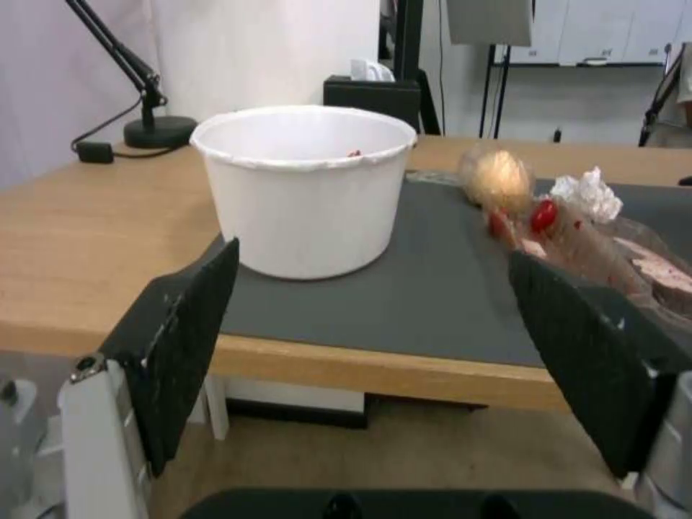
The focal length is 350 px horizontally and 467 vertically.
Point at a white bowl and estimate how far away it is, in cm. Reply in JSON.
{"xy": [308, 207], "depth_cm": 31.0}
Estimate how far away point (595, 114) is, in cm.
283.9
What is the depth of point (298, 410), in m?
1.257
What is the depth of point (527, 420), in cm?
127.4
